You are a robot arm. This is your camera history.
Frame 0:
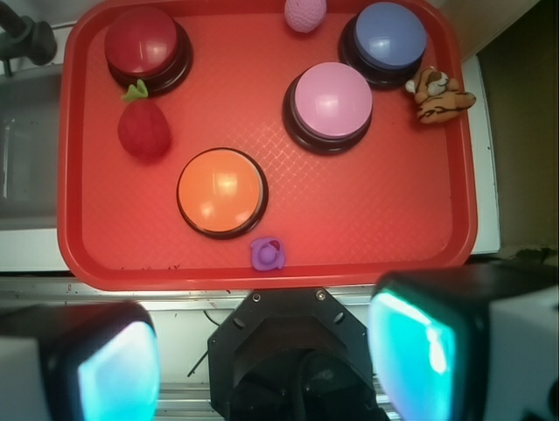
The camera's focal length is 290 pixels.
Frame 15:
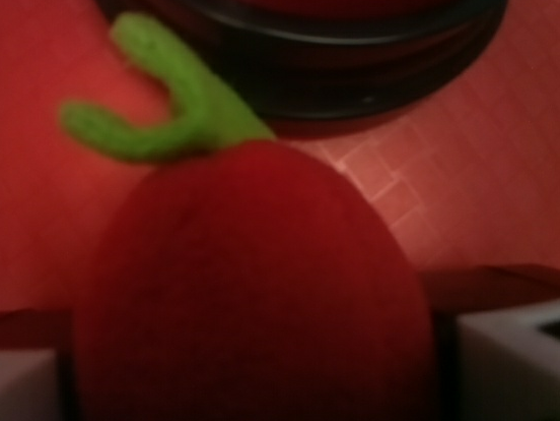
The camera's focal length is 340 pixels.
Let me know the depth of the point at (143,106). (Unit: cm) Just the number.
6.4
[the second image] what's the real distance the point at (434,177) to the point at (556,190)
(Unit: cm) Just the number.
3.2
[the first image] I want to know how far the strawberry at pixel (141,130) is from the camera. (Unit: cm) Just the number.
24.9
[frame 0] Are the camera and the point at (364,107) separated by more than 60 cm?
no
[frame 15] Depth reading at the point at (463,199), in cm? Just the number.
7.4
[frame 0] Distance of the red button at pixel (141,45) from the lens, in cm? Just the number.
26.0
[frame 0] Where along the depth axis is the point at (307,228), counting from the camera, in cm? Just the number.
28.5
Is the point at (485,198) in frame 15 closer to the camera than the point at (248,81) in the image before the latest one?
yes
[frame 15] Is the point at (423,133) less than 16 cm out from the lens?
yes
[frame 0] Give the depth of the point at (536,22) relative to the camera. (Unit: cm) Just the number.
22.4
